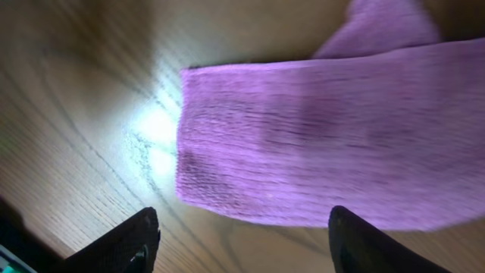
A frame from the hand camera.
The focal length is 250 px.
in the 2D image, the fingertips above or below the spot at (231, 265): Above.
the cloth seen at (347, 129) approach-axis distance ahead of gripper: 90 mm.
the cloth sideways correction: 76 mm right.
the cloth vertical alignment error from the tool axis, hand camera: 2 mm up.
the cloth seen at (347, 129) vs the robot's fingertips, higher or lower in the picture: Higher.
